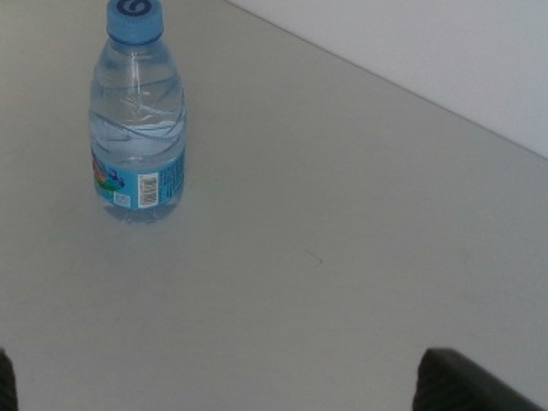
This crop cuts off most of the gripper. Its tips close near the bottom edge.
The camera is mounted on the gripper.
(1) How much space is there between your fingertips and the bottle at pixel (137, 114)?
Solution: 12.0 in
(2) Which side would I find the blue cap at pixel (132, 6) on relative to my fingers, left or right?
Solution: left
(3) Forward distance along the gripper's axis, fingertips to the blue cap at pixel (132, 6)?
Solution: 11.8 in
(4) How should the TCP move vertically in its camera image, up or down, to point straight at the blue cap at pixel (132, 6)?
Solution: up
